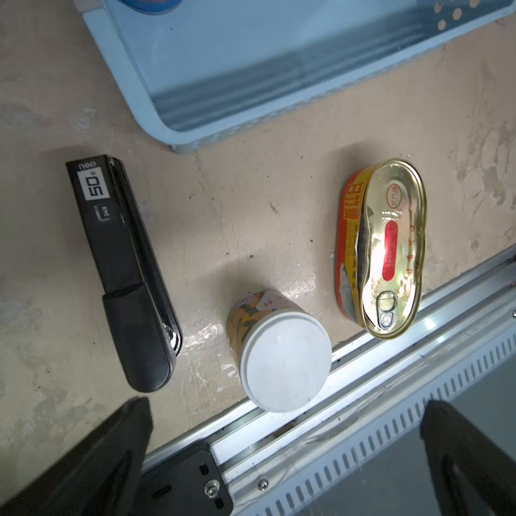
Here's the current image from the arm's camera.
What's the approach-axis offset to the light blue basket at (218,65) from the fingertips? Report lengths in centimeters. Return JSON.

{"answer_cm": 20.1}

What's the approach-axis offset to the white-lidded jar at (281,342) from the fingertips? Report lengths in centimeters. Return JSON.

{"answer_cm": 8.0}

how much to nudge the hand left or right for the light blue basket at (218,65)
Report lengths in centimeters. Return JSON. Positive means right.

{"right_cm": -5.7}

